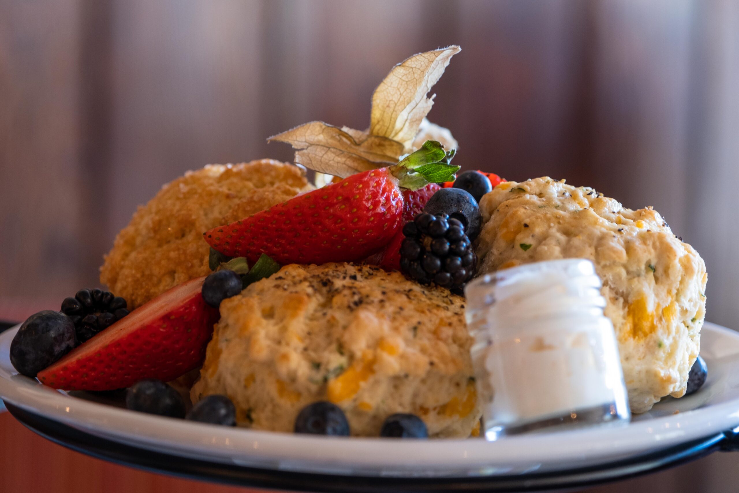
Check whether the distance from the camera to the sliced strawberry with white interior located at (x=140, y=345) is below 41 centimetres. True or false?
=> true
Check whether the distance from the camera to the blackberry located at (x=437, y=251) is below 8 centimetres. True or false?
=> false
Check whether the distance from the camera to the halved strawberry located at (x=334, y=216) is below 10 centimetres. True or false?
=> false
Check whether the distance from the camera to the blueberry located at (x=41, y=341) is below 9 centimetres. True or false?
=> false
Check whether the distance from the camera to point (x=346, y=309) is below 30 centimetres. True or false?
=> true
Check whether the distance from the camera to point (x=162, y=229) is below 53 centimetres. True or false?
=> true
